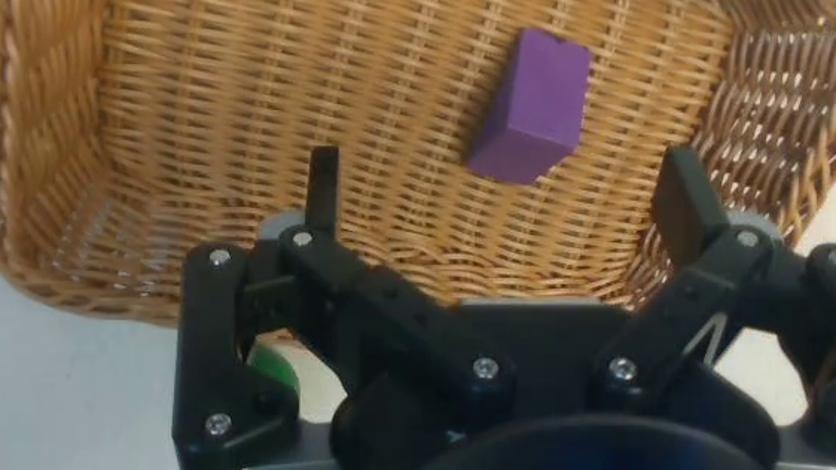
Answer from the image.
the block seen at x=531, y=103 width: 4 centimeters
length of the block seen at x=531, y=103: 6 centimeters
